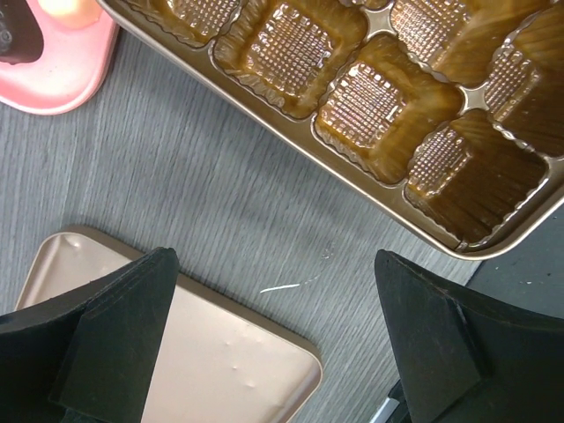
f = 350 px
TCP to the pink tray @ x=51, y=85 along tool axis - 7.4 cm
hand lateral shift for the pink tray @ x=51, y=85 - Left by 10.9 cm
